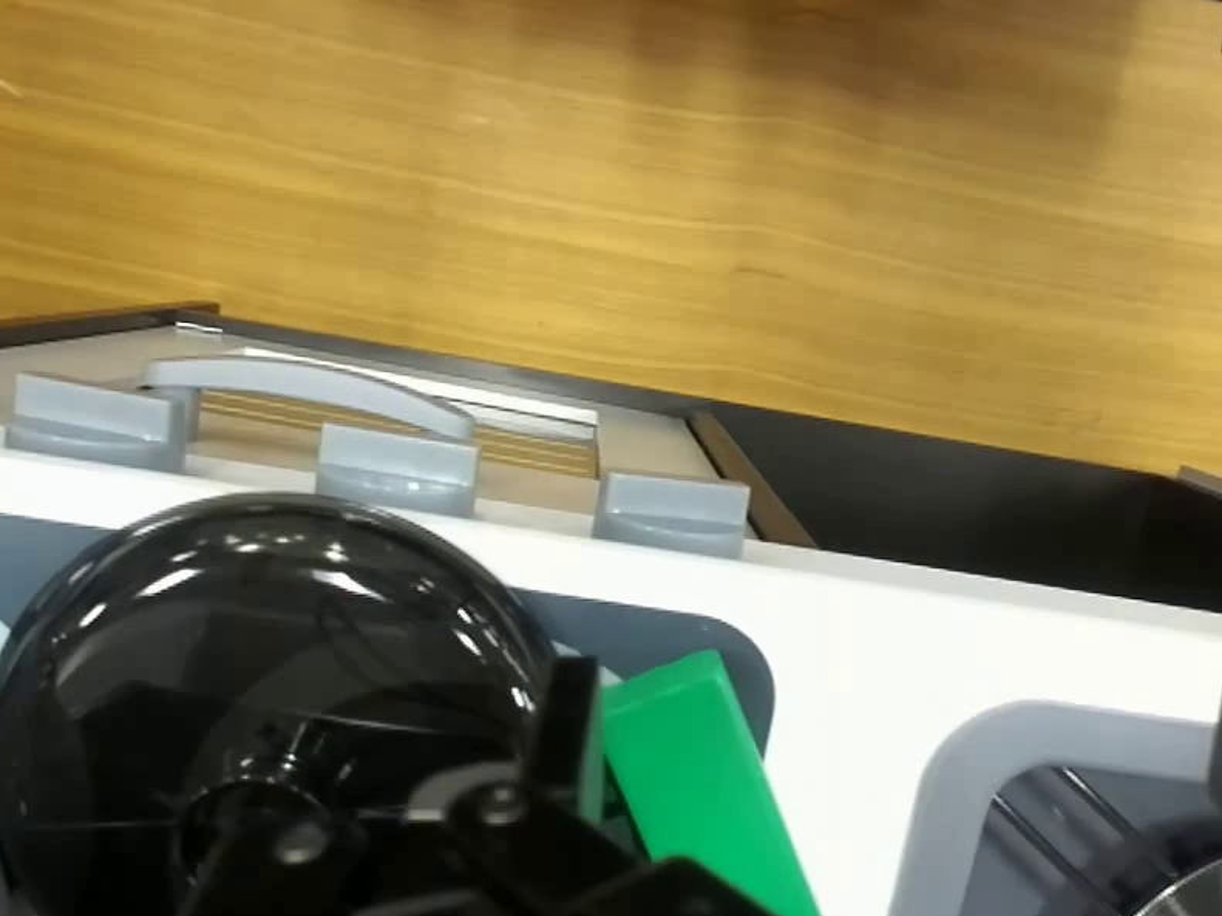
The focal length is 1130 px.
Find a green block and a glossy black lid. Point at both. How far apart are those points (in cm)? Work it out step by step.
Green block: at (680, 746), depth ≈ 23.0 cm
Glossy black lid: at (275, 658), depth ≈ 22.2 cm
Gap across the image ≈ 8.1 cm
Depth gap = 23.0 − 22.2 = 0.8 cm
Distance = √(gap across the image² + depth gap²) = √(8.1² + 0.8²) = 8.1 cm
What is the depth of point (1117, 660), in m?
0.250
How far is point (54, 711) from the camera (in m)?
0.219
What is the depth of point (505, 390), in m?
0.634
